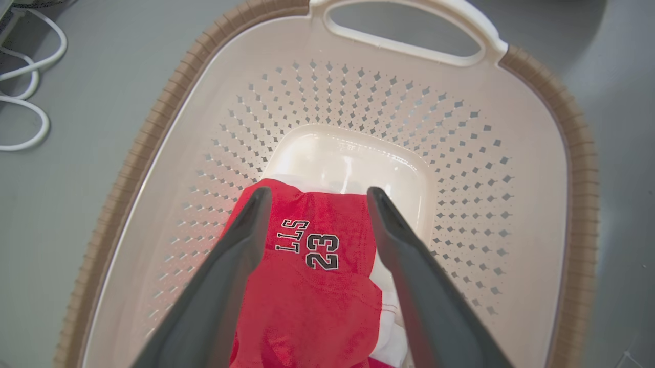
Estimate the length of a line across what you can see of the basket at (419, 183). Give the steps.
Real size ~ 24.5 cm
Opposite edges: (114, 184), (597, 183)
Size in the image = sqrt((597 - 114)**2 + (184 - 183)**2) = 483 px
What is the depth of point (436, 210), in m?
0.232
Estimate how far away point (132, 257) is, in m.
0.145
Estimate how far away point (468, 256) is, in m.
0.182
